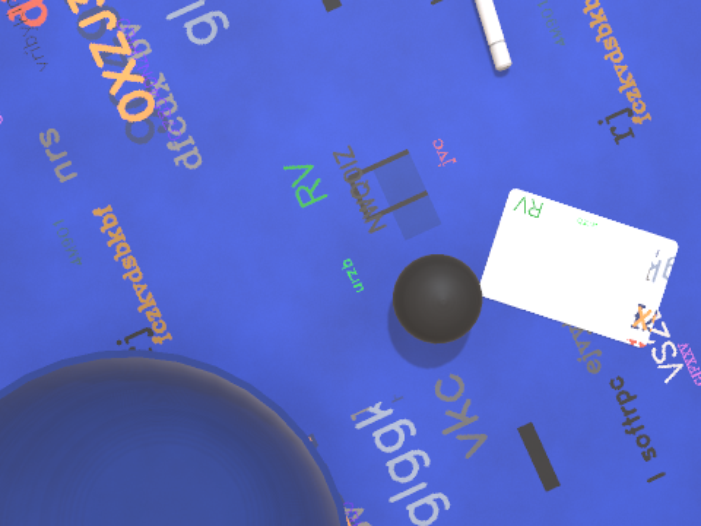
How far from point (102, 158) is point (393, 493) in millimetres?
211

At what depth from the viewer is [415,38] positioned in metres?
0.28

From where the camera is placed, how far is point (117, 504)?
0.928 feet

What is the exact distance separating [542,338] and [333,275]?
0.10 meters

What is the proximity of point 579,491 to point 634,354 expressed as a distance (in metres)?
0.07

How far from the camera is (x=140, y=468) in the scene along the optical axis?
0.927 feet

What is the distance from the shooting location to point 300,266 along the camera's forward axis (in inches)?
11.21

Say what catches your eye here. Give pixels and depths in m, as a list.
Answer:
- card [577,268]: 0.282 m
- ball [437,298]: 0.244 m

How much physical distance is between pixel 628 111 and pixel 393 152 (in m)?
0.12

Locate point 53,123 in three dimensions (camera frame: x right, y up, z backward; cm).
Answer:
(-14.0, 6.6, -28.6)

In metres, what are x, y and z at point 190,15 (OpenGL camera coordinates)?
(-0.075, 0.117, -0.285)

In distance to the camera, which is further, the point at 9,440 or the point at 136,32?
the point at 136,32

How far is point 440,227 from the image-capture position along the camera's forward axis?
0.930ft

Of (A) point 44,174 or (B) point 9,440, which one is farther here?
(A) point 44,174

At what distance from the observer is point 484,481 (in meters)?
0.28

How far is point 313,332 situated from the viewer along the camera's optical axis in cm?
28.5

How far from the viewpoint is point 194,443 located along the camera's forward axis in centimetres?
28.2
